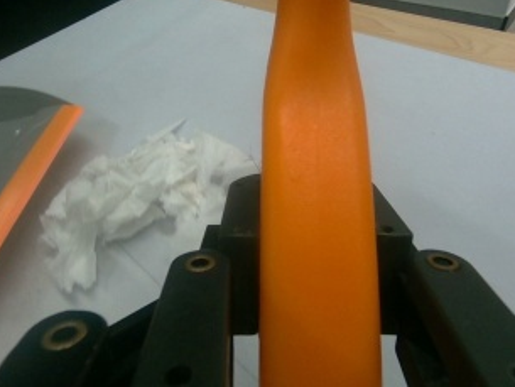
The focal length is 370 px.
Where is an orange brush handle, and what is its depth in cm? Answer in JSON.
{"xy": [319, 350], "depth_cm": 6.5}
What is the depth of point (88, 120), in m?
0.334
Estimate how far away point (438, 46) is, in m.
0.367
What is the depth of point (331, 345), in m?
0.065
